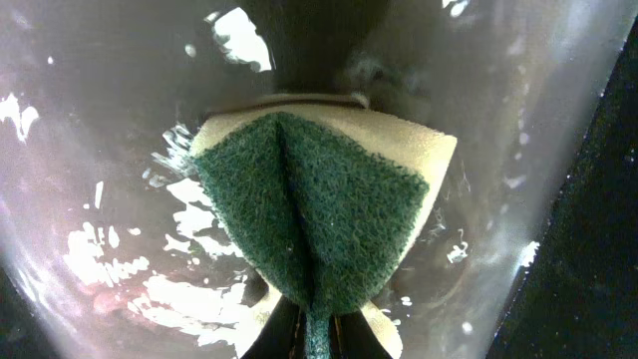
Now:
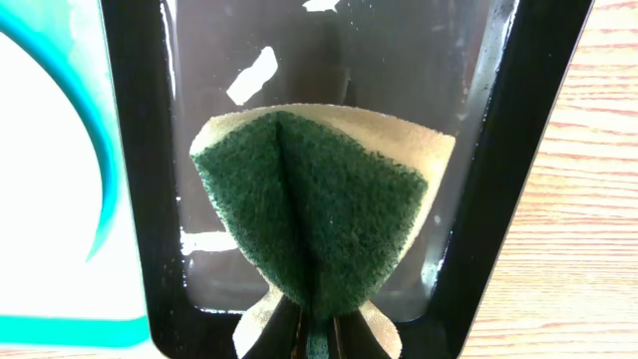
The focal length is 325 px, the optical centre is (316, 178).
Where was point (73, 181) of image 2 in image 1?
out of view
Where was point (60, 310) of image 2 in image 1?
out of view
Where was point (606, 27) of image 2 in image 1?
out of view
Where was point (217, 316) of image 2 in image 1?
out of view
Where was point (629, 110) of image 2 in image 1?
out of view
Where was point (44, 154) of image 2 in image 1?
out of view
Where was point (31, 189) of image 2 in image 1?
out of view
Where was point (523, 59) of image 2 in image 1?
out of view
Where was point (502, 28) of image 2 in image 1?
out of view
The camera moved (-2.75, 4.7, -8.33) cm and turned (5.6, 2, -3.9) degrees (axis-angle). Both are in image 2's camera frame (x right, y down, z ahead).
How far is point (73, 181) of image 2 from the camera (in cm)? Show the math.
Same point in image 1: out of view, so can't triangulate
Estimated depth ≈ 18.9 cm
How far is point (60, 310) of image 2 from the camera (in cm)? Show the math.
Same point in image 1: out of view, so can't triangulate
Estimated depth ≈ 23.0 cm
